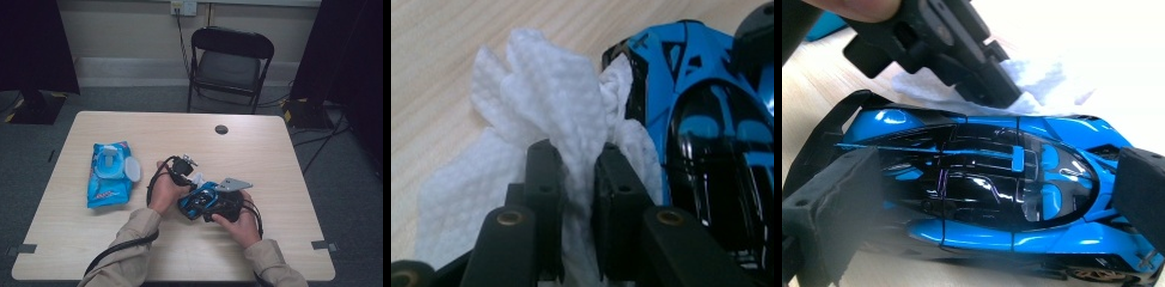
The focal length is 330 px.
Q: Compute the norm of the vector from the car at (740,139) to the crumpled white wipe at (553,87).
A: 6.0 cm.
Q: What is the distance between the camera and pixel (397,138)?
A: 10.4 cm.
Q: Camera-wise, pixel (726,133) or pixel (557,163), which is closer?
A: Pixel (557,163).
